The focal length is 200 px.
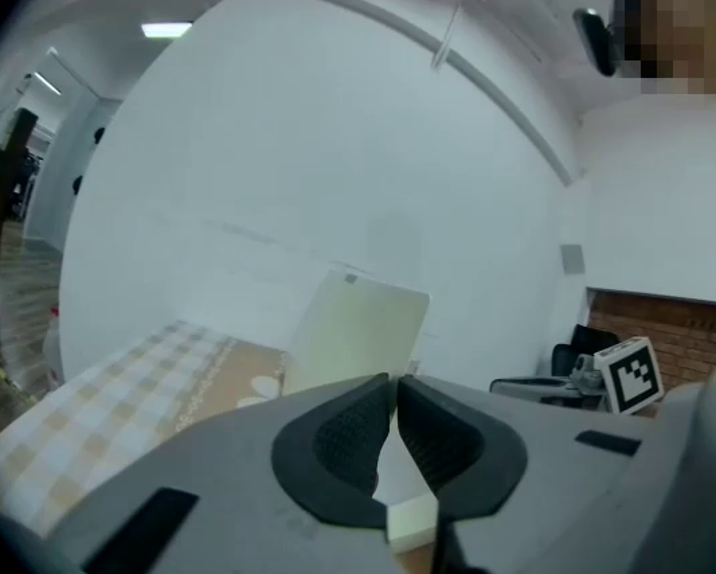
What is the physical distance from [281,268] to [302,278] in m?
0.07

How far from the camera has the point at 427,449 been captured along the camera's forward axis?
78 mm

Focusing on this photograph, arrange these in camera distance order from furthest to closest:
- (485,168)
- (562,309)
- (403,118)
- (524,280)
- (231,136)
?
1. (562,309)
2. (524,280)
3. (485,168)
4. (403,118)
5. (231,136)

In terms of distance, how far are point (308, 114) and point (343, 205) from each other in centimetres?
31.1

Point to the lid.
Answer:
(359, 327)

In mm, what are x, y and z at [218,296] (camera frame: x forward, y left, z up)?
(514, 383, -28)

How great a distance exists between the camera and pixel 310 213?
1.794ft

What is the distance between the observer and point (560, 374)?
775 millimetres

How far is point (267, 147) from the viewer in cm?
49.2

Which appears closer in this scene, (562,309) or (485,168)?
(485,168)

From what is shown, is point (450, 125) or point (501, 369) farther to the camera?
point (501, 369)

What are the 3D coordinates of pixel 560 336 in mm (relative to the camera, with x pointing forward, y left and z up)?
(907, -1288, -344)

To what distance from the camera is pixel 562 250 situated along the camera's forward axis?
90.5 centimetres

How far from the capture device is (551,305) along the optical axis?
928 mm

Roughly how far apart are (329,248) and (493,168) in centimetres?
79.3

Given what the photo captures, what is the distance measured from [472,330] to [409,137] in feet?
2.56

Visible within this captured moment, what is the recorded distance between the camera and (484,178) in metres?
0.68

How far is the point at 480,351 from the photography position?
779 mm
